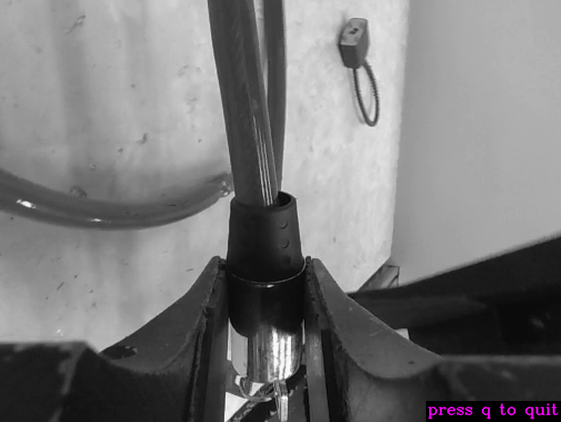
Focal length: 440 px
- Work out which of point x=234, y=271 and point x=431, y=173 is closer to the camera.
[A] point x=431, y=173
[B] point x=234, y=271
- B
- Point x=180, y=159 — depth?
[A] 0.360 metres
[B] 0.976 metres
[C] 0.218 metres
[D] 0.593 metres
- C
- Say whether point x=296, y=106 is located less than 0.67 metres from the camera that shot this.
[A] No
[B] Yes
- B
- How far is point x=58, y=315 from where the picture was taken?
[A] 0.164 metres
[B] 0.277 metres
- A
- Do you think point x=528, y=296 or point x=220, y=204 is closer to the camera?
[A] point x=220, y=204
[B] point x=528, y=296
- B
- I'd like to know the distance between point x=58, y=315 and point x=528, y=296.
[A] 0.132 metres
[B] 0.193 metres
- B
